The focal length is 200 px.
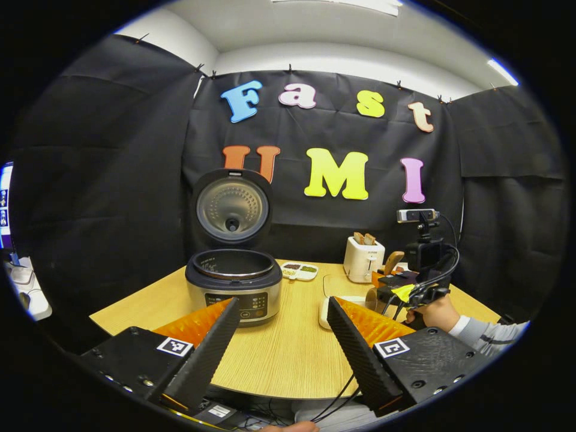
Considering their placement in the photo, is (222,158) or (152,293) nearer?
(152,293)

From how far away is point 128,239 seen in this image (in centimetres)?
64.9

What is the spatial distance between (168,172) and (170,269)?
1.930ft

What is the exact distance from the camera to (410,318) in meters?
0.233

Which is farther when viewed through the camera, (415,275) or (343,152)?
(343,152)

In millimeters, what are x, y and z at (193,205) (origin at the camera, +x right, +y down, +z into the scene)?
(-245, -31, 453)

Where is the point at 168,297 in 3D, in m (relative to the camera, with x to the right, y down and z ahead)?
(-0.335, 0.255, 0.411)

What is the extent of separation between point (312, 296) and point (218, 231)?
1.143 ft

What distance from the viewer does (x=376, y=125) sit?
87.3 cm

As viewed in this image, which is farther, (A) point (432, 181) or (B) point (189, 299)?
(A) point (432, 181)

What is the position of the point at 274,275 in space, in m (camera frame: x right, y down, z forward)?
(-0.029, 0.142, 0.387)

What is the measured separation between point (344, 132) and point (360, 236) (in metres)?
0.634

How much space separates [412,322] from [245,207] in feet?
1.630

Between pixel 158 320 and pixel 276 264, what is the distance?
33.4 centimetres

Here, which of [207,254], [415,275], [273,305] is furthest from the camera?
[207,254]

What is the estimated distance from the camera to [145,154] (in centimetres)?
68.7

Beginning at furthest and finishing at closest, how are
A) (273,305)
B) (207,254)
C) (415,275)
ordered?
(207,254)
(273,305)
(415,275)

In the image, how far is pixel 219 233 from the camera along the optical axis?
498 mm

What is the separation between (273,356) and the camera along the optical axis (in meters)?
0.260

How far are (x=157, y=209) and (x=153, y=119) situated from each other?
0.530 m

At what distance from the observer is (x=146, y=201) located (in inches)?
29.04

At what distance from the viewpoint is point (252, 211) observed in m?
0.521

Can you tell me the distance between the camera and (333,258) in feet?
3.135
